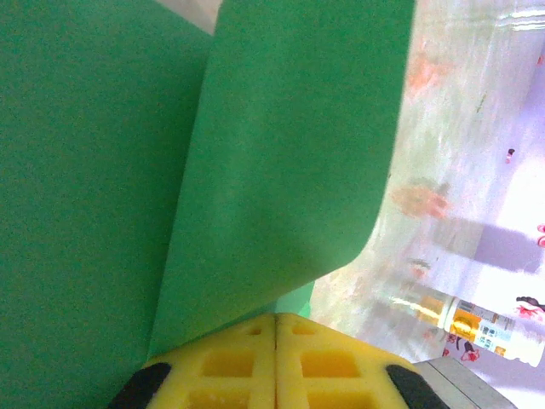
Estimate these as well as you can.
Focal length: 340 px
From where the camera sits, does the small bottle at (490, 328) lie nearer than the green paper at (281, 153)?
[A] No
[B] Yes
A
